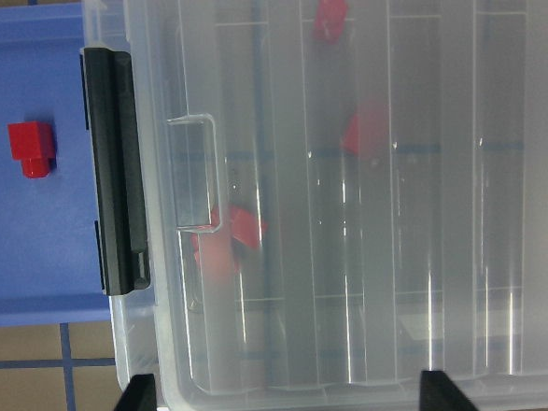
### How much do I need to move up or down, in my own frame, to center the gripper on the red block located at (30,137)? No need to be exact. Write numbers in words.
Up: twelve centimetres.

### In the left-right direction, how far is the red block located at (30,137) from the fingers? No need to be exact. Write numbers in words.
Left: twenty-five centimetres.

### remaining end effector advance to the red block located at (30,137)? No need to be exact. Write numbers in words.
Thirty centimetres.

